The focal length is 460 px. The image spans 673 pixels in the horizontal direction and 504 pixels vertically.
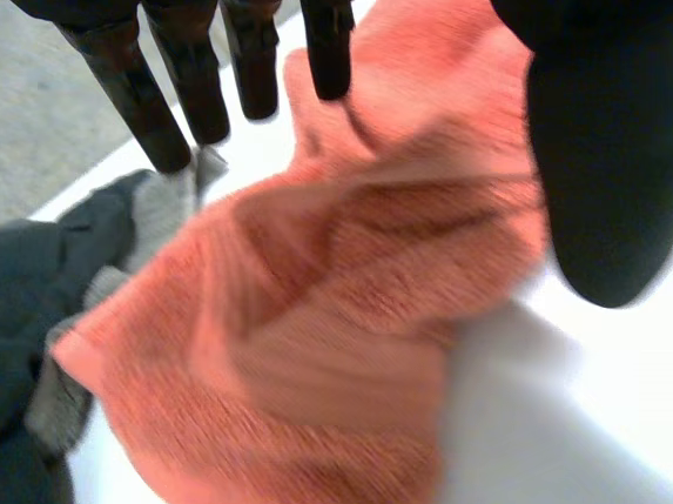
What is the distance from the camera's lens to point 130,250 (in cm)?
30.2

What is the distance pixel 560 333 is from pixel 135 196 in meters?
0.304

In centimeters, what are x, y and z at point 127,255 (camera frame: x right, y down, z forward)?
(-13.5, 0.2, 29.7)

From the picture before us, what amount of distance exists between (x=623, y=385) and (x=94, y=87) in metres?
0.599

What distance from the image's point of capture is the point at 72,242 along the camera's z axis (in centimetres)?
26.7

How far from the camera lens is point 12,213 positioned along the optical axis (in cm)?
54.5

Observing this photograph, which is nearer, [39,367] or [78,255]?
[39,367]

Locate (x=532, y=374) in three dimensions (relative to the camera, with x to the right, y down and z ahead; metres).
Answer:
(0.055, 0.034, 0.128)

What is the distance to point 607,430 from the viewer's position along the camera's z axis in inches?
4.41

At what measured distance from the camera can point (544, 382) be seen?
0.412ft

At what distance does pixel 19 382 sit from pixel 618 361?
0.713 feet

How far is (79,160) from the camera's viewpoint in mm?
559

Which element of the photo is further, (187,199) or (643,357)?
(187,199)

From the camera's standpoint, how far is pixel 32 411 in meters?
0.194

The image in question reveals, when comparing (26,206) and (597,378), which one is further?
(26,206)

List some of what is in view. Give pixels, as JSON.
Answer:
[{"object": "towel", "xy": [338, 326]}]

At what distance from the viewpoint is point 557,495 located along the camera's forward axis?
0.109m
